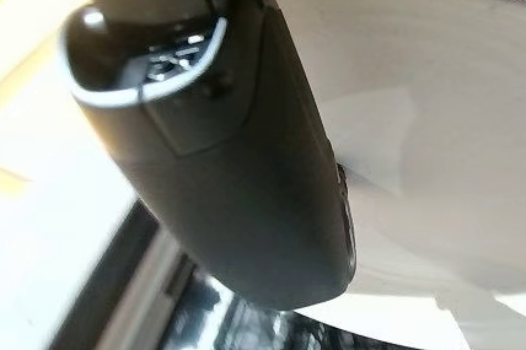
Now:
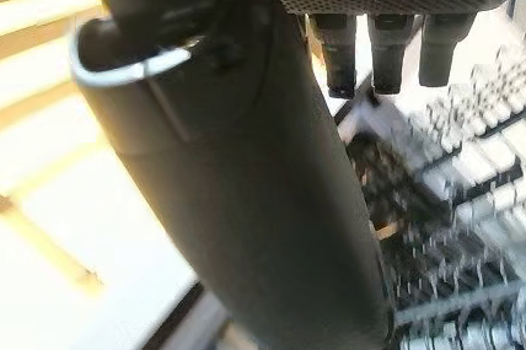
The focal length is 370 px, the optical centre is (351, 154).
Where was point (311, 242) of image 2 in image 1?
on the gripper
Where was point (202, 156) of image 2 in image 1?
on the gripper
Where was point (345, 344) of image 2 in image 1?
on the gripper
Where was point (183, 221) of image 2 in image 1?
on the gripper
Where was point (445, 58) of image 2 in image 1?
moved
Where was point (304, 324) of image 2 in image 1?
on the gripper
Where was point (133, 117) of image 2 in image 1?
on the gripper
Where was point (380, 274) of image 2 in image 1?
on the gripper
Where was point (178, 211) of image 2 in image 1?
on the gripper
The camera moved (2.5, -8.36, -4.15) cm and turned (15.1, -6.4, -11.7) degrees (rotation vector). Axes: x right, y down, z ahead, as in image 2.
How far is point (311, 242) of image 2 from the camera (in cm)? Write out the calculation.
Match in image 1: it moves with the camera, so can't triangulate
Estimated depth ~ 6.8 cm
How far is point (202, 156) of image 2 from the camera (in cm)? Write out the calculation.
Match in image 1: it moves with the camera, so can't triangulate
Estimated depth ~ 5.3 cm
